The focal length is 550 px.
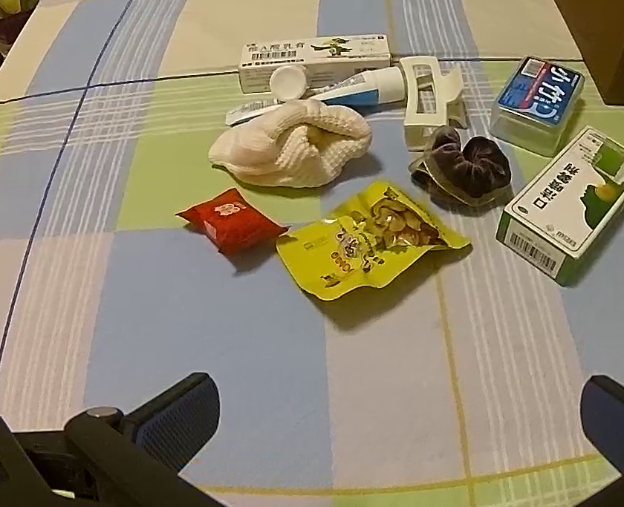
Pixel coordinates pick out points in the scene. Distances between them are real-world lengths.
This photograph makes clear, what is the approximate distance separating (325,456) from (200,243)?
0.535 ft

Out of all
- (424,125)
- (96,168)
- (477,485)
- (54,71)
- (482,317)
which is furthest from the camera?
(54,71)

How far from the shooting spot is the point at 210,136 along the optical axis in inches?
16.72

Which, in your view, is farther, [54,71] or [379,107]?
[54,71]

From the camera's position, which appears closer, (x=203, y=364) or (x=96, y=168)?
(x=203, y=364)

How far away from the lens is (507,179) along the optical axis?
1.133 feet

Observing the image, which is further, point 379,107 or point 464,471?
point 379,107

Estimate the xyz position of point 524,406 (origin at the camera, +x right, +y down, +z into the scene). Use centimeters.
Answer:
(11.5, 8.5, 28.1)

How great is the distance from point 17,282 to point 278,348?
0.668ft

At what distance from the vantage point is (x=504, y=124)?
385 millimetres

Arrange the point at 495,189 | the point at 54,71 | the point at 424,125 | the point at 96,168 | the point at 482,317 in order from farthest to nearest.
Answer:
1. the point at 54,71
2. the point at 96,168
3. the point at 424,125
4. the point at 495,189
5. the point at 482,317

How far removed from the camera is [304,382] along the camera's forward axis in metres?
0.304

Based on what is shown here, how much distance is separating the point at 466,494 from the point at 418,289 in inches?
4.97

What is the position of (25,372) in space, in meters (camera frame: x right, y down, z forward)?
(-0.189, 0.076, 0.321)

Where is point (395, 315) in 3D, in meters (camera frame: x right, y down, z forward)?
(0.049, 0.036, 0.323)

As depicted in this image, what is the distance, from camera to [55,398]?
1.018 ft

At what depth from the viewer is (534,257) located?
0.325 meters

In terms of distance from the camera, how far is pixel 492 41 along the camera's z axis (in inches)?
18.49

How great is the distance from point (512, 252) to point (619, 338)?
0.089 m

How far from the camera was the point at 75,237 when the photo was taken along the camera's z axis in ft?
1.245

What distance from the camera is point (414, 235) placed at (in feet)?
1.105

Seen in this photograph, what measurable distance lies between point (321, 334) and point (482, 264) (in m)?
0.110

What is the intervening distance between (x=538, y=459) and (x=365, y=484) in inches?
3.68
